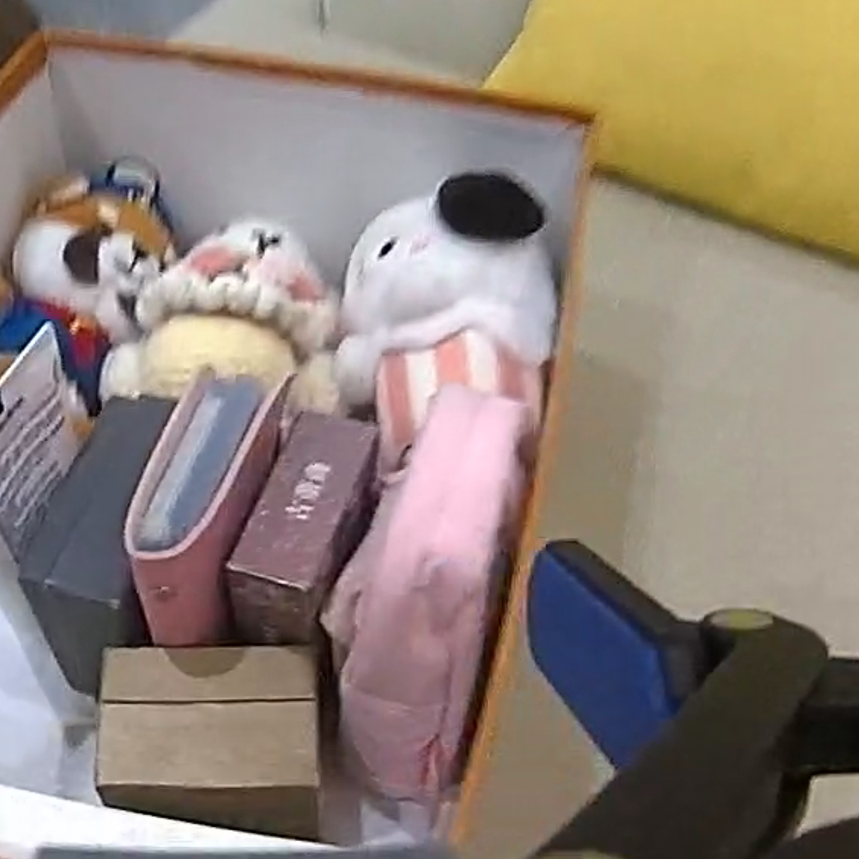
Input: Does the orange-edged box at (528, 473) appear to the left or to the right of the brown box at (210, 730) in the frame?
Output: Right.
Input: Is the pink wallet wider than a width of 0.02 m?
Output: Yes.
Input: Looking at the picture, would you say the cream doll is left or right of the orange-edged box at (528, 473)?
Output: Left.
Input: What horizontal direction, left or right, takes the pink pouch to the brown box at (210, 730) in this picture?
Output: Left.
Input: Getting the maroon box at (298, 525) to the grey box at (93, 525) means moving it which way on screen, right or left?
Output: Left.
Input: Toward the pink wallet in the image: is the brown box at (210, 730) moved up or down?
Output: Up.
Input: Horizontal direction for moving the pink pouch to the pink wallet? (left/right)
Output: Left.
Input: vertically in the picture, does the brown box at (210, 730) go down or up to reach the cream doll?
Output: Up.
